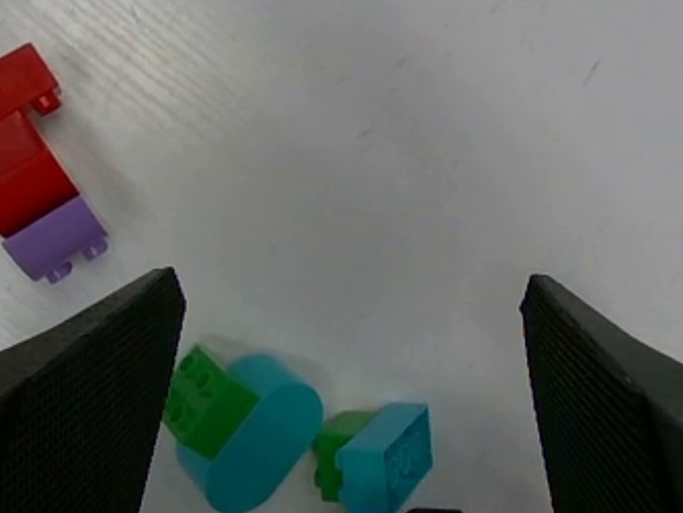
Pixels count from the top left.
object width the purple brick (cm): 3.1
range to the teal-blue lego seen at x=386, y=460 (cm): 34.3
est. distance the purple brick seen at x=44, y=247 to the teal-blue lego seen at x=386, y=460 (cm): 16.5
